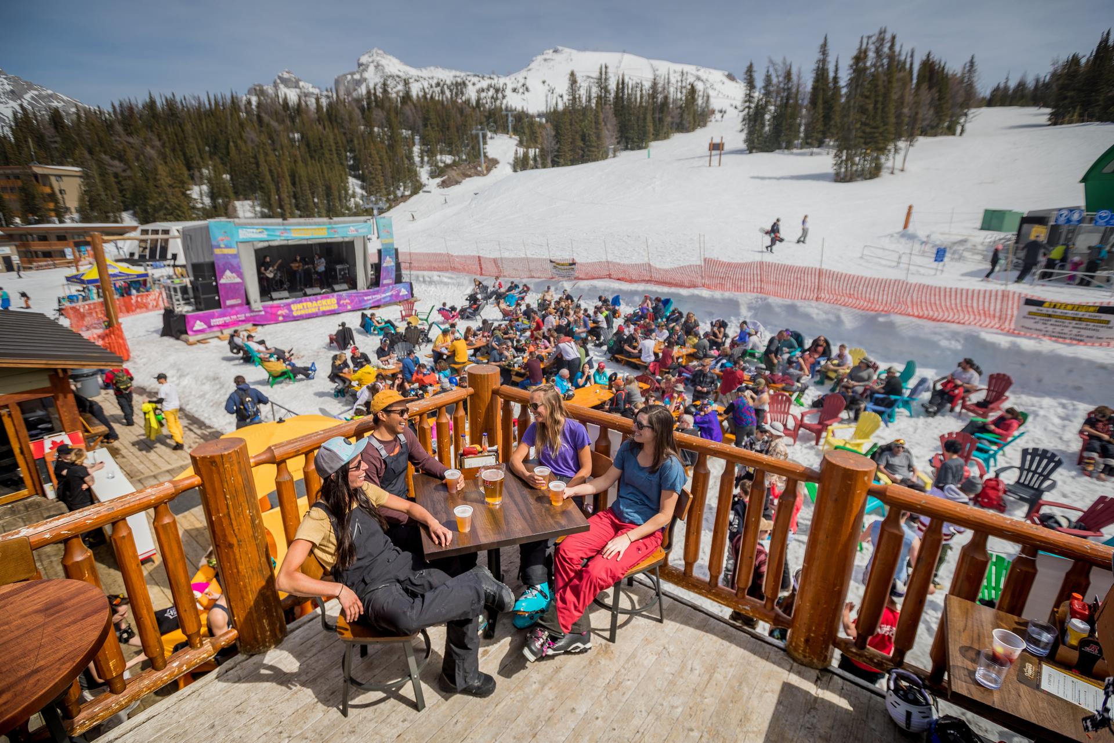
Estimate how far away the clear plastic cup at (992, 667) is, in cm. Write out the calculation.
Edge pixels: (994, 654), (980, 685)
True size ≈ 12.7 cm
Size in pixels = √((994 − 980)² + (685 − 654)²) = 34 px
Focal length ≈ 500 px
Distance = focal length × true size ÷ size in pixels = 500 × 12.7 ÷ 34 = 186.8 cm
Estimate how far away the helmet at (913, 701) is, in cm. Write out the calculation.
Edge pixels: (889, 672), (927, 730)
True size ≈ 32.9 cm
Size in pixels = √((927 − 889)² + (730 − 672)²) = 69 px
Distance = focal length × true size ÷ size in pixels = 500 × 32.9 ÷ 69 = 238.4 cm
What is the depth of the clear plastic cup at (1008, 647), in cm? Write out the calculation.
Edge pixels: (1007, 630), (1007, 666)
True size ≈ 13.8 cm
Size in pixels = 666 − 630 = 36 px
Distance = focal length × true size ÷ size in pixels = 500 × 13.8 ÷ 36 = 191.7 cm
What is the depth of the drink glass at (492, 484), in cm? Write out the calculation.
Edge pixels: (493, 467), (491, 506)
True size ≈ 23.2 cm
Size in pixels = √((493 − 491)² + (506 − 467)²) = 39 px
Distance = focal length × true size ÷ size in pixels = 500 × 23.2 ÷ 39 = 297.4 cm
